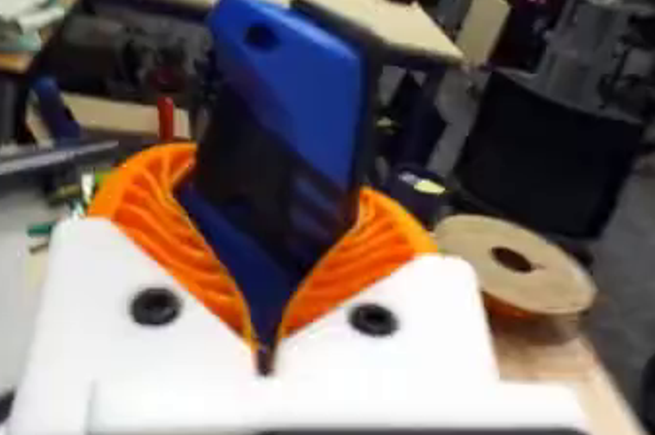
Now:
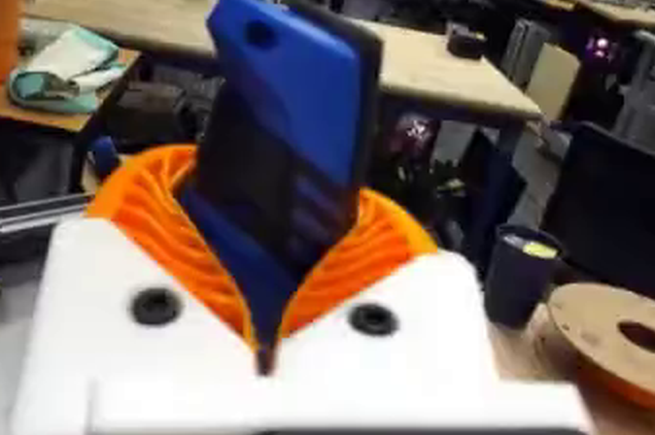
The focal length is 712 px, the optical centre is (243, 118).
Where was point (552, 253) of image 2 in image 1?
[441, 189]
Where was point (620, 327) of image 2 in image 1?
[493, 251]
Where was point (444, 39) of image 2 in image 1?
out of view
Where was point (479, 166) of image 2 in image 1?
[405, 107]
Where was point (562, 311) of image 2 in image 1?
[445, 240]
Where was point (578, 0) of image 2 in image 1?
out of view
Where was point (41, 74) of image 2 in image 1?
out of view
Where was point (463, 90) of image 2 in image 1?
[393, 34]
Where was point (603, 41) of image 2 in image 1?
out of view
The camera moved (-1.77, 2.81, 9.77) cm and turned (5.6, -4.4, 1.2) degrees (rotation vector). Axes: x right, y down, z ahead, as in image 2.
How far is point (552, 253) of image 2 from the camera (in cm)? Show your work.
Same point in image 1: (441, 189)
Lens distortion: small
Without the rotation = (441, 189) rotated by (-5.6, 4.4, -1.2) degrees = (507, 258)
Parallax in x = 507 − 552 = -45 px
Pixels from centre = 507 − 243 = 264 px
Depth = (focal length × move right − pixels from centre × move ahead) / parallax = (712 × (-1.77) − 264 × 9.77) / (-45) = (-1260.24 − 2579.28) / (-45) = -3839.52 / (-45) = 85.3 cm
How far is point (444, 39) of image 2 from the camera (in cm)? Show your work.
Same point in image 1: out of view, so can't triangulate
Depth ≈ 283.3 cm
